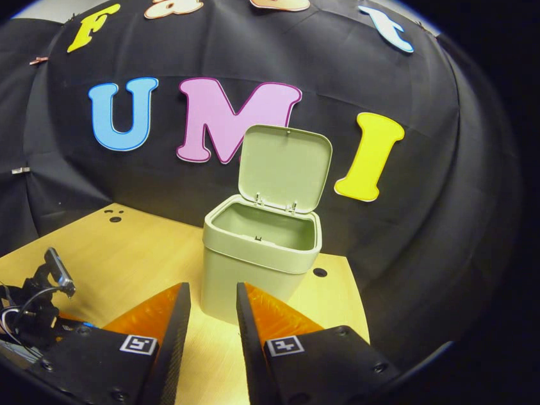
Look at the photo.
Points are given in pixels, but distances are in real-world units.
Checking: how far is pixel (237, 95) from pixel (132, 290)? about 65.3 centimetres
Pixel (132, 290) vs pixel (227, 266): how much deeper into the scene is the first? about 6.4 centimetres
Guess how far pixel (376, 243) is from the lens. about 69.8 centimetres
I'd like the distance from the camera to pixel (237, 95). about 48.7 centimetres
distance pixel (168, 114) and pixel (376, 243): about 88.4 centimetres
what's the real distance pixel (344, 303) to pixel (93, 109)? about 113.5 centimetres
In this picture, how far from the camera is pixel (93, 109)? about 45.6 centimetres
